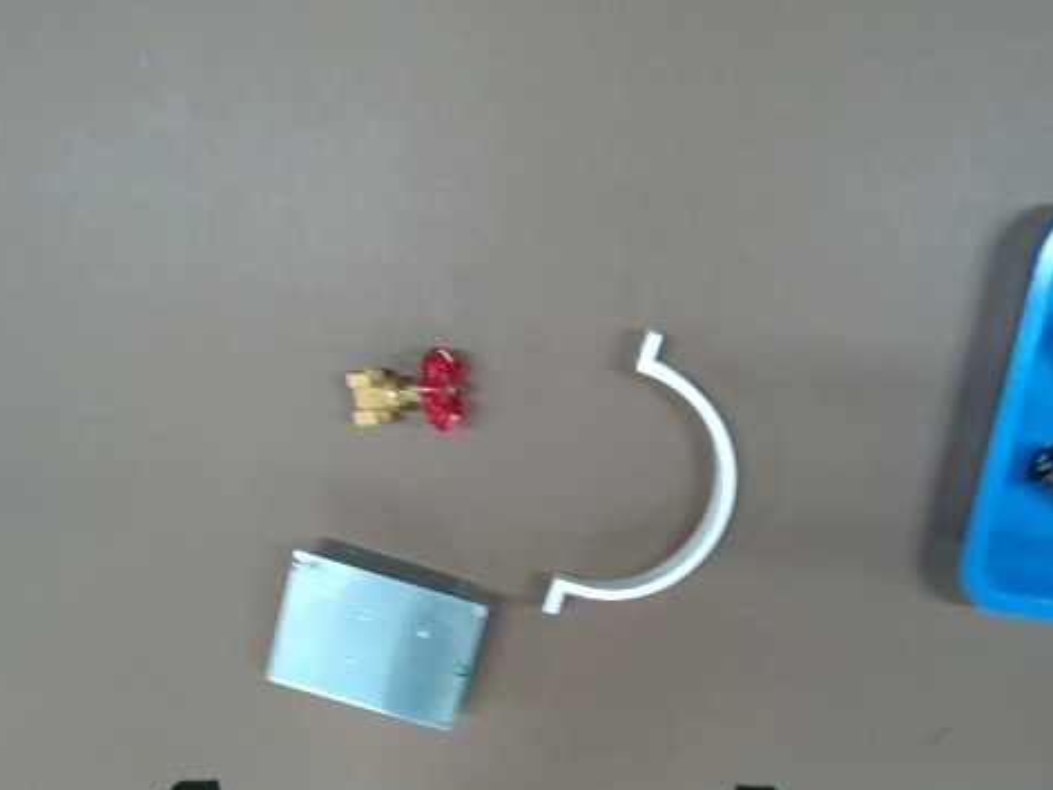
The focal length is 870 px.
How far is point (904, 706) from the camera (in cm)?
62.5
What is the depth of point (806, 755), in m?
0.637
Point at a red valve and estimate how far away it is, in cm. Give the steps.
Position in the image: (442, 371)
Edge pixels: (443, 349), (443, 429)
Apparent size = 429 - 349 = 80 px
Physical size ≈ 5.0 cm
Distance from the camera = focal length × physical size / apparent size = 870 × 5.0 / 80 = 54.4 cm
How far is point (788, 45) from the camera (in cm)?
51.3
